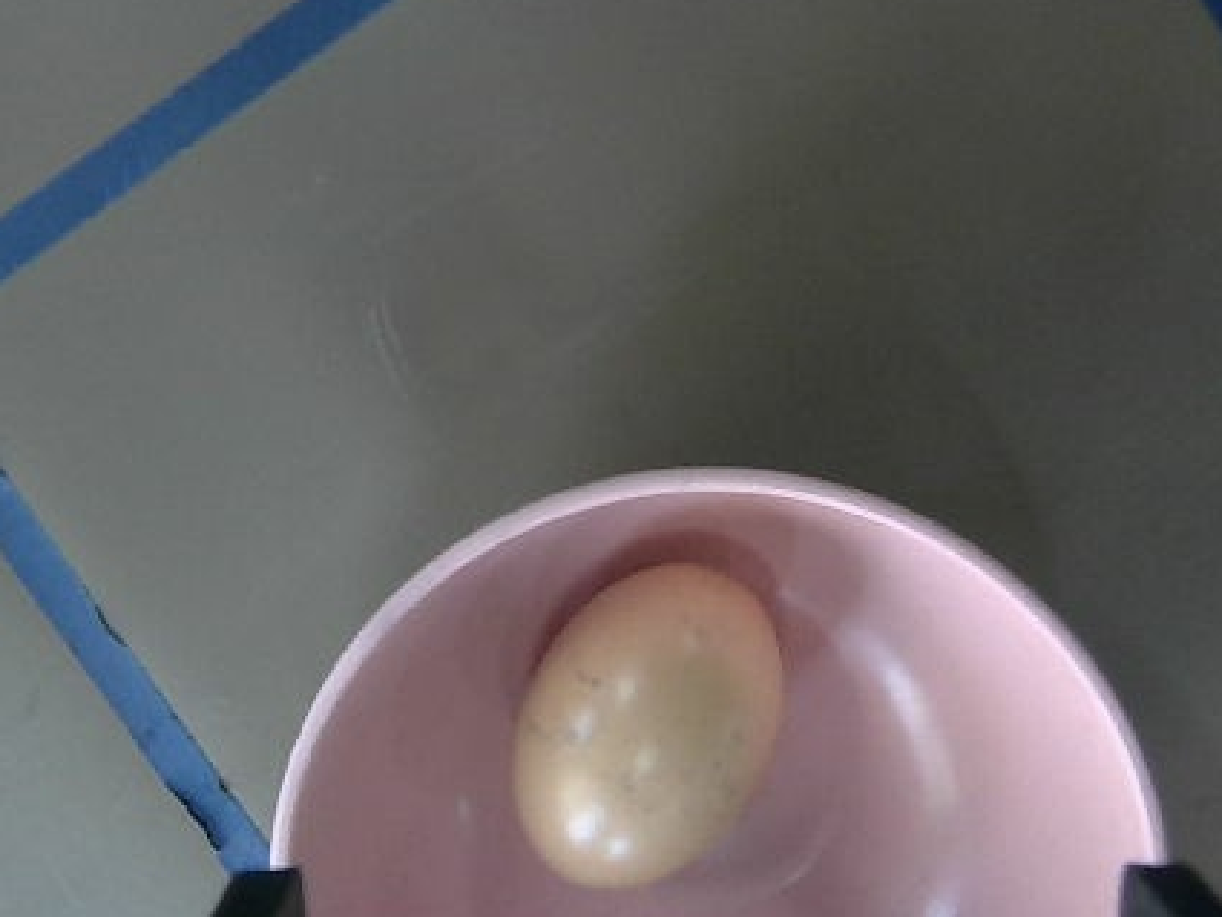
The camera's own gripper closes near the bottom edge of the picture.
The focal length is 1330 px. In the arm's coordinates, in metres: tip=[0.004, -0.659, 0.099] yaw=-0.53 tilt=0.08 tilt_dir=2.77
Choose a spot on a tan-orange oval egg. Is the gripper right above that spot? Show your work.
Tan-orange oval egg: at (651, 722)
Where the gripper would land: (703, 726)
Error right in the picture ≈ -0.009 m
Error up in the picture ≈ 0.001 m
Picture right, in the arm's axes = (cos(yaw), sin(yaw)) = (cos(-0.53), sin(-0.53)) = (0.863, -0.506)
Picture up, in the arm's axes = (-sin(yaw), cos(yaw)) = (0.506, 0.863)
Move = error right * picture right + error up * picture up = -0.009 * (0.863, -0.506) + 0.001 * (0.506, 0.863) = (-0.007, 0.005) m
Target = tip + move = (0.004, -0.659) + (-0.007, 0.005) = (-0.003, -0.654) m
Length of the move = sqrt((-0.007)^2 + 0.005^2) = 0.009 m
Lined up (within 0.02 m)? 0.009 < 0.02, so yes
